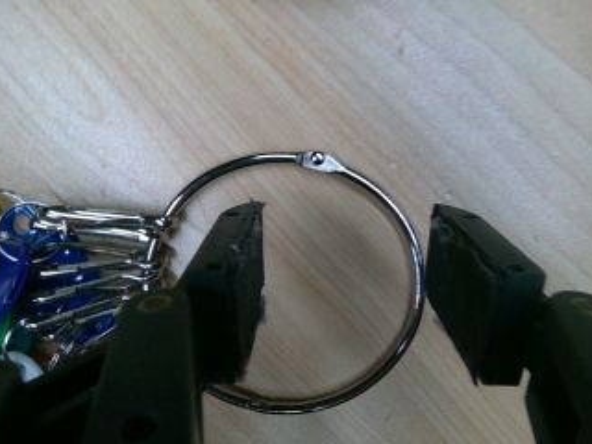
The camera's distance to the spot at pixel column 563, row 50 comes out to 121 millimeters.
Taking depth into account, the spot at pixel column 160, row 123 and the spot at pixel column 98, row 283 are 52 millimeters apart.
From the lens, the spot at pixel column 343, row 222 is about 130 millimeters away.
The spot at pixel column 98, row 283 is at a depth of 123 millimeters.
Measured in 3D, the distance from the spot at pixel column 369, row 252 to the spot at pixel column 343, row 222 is 13 millimeters.
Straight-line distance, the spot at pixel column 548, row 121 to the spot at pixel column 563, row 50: 22 millimeters.
